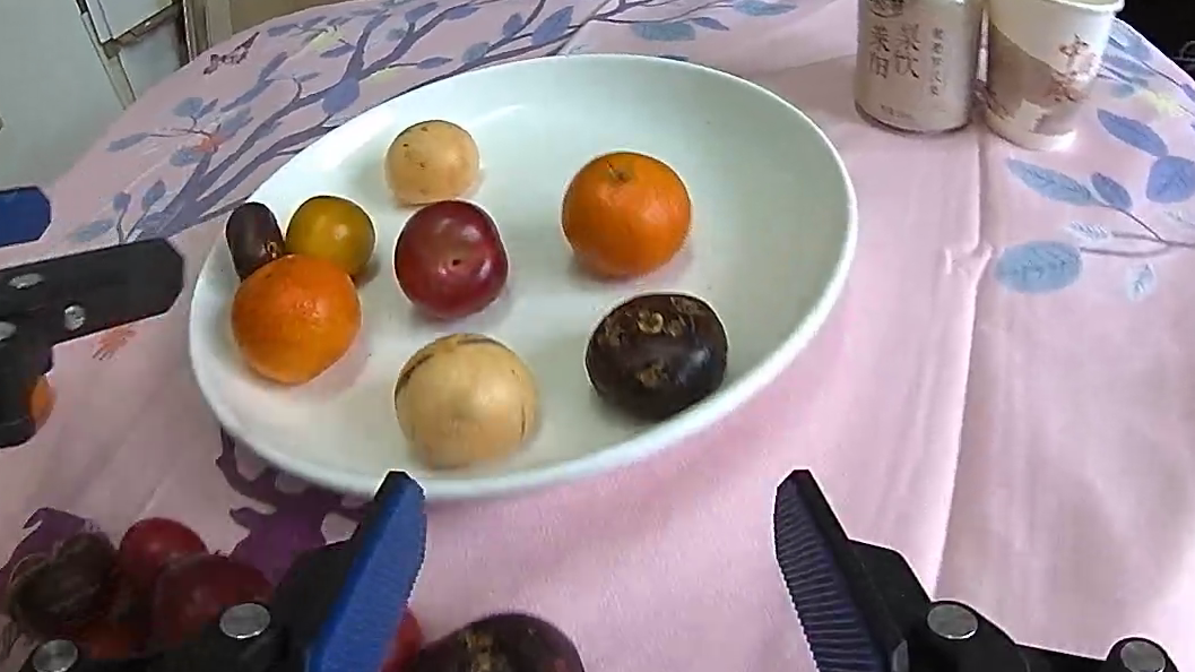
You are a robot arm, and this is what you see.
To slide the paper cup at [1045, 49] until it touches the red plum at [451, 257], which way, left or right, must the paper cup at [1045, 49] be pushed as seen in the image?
left
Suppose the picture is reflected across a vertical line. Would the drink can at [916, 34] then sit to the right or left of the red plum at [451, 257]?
left
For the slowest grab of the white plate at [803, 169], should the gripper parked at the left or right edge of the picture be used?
left
